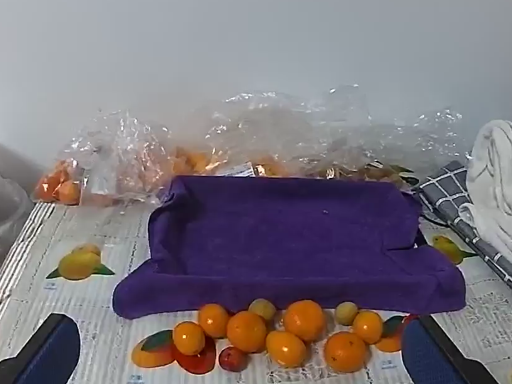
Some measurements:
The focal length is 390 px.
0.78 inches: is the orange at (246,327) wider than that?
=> yes
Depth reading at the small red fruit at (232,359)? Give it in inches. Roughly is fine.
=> 13 inches
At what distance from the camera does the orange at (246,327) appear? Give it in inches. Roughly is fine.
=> 14 inches
